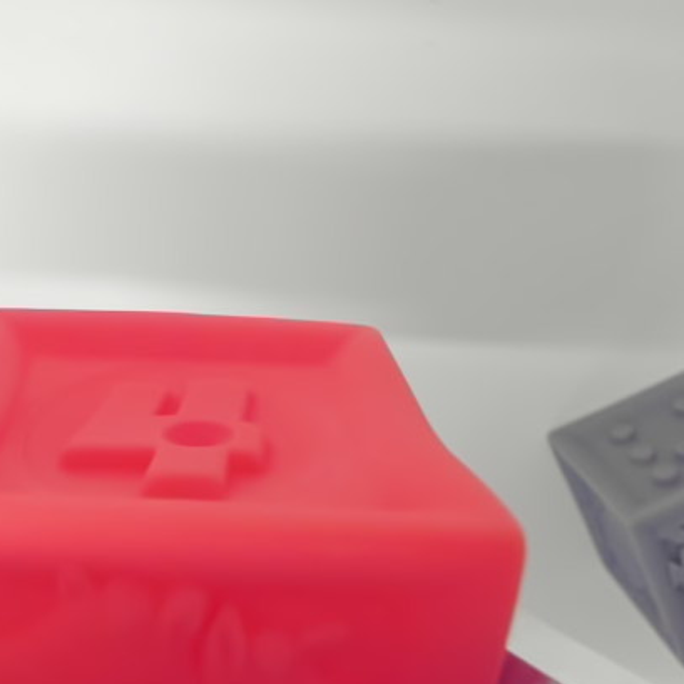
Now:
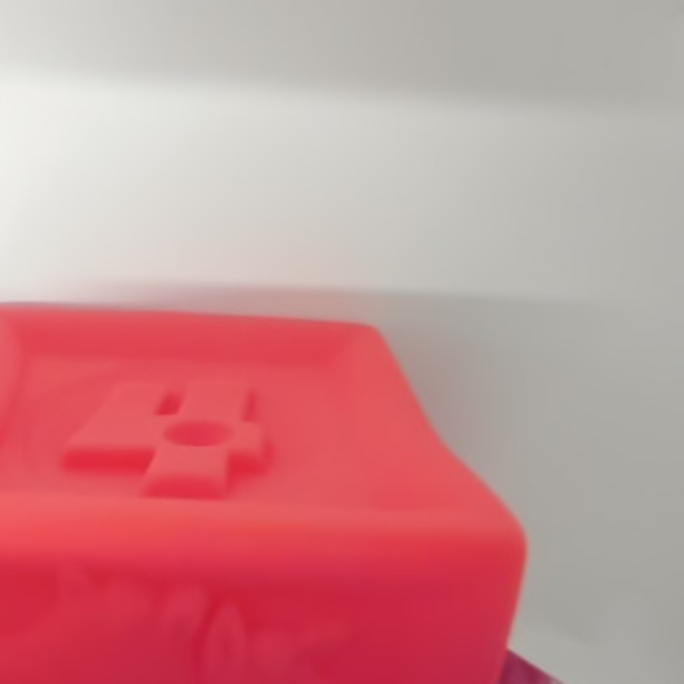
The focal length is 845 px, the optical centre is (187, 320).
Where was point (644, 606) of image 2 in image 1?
[416, 336]
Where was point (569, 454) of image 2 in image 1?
[375, 257]
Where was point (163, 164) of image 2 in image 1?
[186, 117]
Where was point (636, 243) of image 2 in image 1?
[399, 155]
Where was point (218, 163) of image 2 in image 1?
[211, 117]
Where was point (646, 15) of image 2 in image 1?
[396, 53]
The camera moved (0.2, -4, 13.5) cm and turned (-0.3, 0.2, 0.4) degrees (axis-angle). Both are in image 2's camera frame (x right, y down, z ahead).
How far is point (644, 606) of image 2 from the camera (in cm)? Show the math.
Match in image 1: (416, 336)
Lens distortion: small
Without the rotation = (416, 336) rotated by (0.3, -0.2, -0.4) degrees = (413, 330)
Parallax in y = 330 - 606 = -276 px
Pixels from centre = 330 - 320 = 10 px
Depth = (focal length × move down - pixels from centre × move ahead) / parallax = (845 × (-4) - 10 × 13.5) / (-276) = (-3380 - 135) / (-276) = -3515 / (-276) = 12.7 cm
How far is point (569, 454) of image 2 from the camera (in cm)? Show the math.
Match in image 1: (375, 257)
Lens distortion: small
Without the rotation = (375, 257) rotated by (0.3, -0.2, -0.4) degrees = (372, 251)
Parallax in y = 251 - 454 = -203 px
Pixels from centre = 251 - 320 = -69 px
Depth = (focal length × move down - pixels from centre × move ahead) / parallax = (845 × (-4) - (-69) × 13.5) / (-203) = (-3380 - (-931.5)) / (-203) = -2448.5 / (-203) = 12.1 cm
